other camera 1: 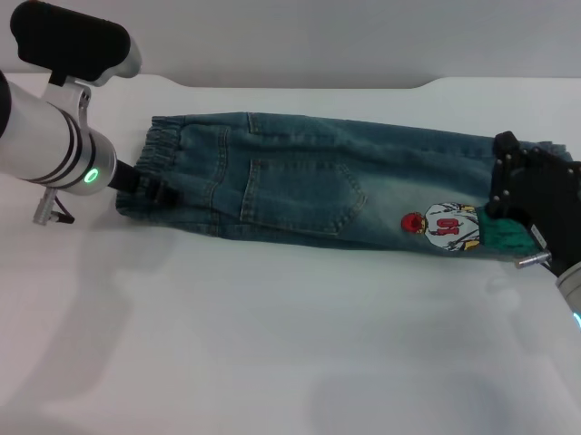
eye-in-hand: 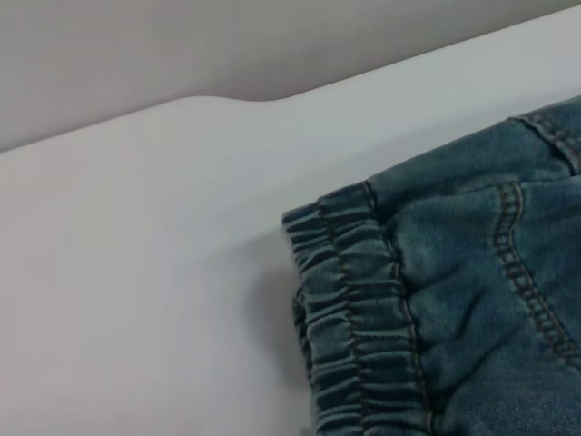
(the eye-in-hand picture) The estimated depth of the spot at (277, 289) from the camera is 0.24 meters.
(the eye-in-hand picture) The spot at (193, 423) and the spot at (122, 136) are 0.16 meters apart.
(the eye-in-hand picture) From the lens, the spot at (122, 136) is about 0.30 meters away.
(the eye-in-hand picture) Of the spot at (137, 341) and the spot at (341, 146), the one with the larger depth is the spot at (341, 146).
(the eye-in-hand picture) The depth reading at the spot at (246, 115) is 0.30 meters.
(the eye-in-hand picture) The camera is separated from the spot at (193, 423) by 0.22 meters.
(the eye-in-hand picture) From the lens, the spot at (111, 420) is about 0.22 meters away.
